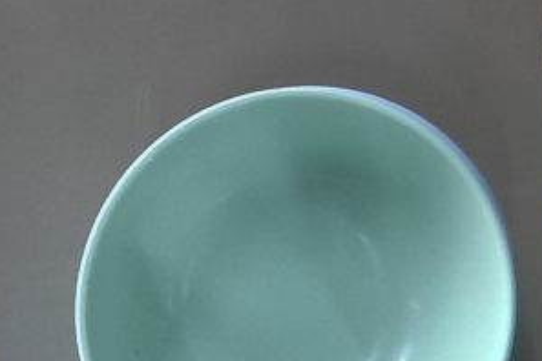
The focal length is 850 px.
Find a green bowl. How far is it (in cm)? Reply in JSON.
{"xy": [298, 276], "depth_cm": 31.9}
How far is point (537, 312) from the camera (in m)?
0.34
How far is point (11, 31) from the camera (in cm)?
31.7
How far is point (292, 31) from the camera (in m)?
0.32
